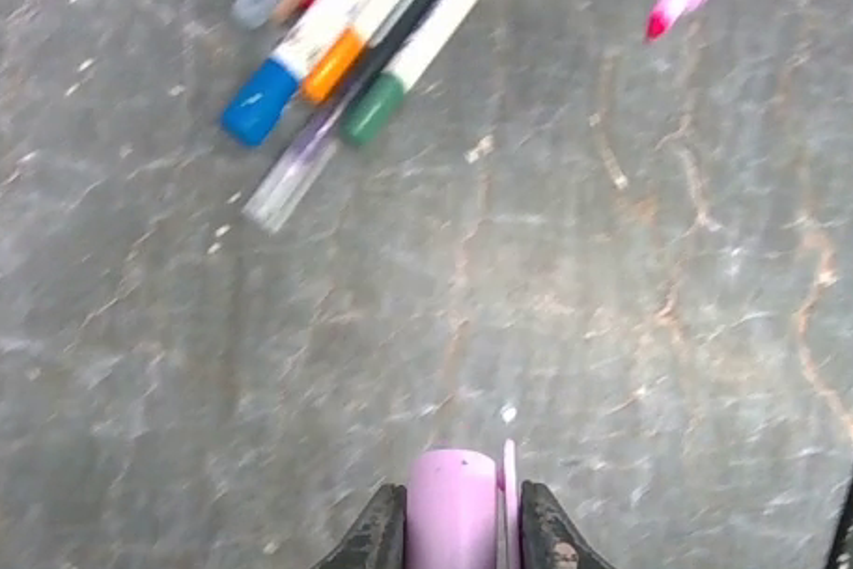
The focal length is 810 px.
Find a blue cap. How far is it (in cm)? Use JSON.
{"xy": [262, 99], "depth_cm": 29.1}
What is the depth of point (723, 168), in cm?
35.4
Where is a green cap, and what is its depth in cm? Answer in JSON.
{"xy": [377, 105], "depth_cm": 31.1}
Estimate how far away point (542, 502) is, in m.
0.131
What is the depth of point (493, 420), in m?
0.328
